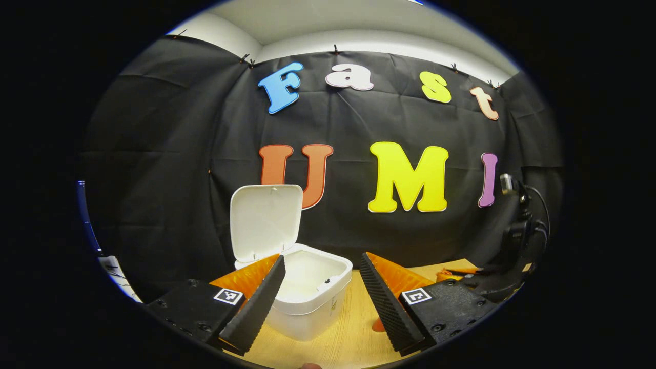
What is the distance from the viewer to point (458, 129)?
51.0cm

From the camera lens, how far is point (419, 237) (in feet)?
1.822

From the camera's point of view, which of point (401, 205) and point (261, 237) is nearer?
point (261, 237)

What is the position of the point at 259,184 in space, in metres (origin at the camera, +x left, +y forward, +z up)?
(0.270, 0.617, 0.019)

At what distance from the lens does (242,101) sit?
0.622 m

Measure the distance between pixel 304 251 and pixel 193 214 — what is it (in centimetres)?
51.0

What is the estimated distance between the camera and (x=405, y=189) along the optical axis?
55.4 cm

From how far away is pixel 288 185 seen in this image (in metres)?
0.334

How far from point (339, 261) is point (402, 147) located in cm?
50.2

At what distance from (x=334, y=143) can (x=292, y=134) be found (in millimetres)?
179

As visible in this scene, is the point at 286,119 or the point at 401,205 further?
the point at 286,119

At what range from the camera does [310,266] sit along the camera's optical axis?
36.8 cm

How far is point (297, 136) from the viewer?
2.027ft

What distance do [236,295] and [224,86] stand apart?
0.958m

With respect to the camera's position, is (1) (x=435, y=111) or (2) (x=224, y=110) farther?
(2) (x=224, y=110)

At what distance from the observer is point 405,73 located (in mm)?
551

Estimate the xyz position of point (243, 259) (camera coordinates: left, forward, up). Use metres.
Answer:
(0.164, 0.263, -0.156)
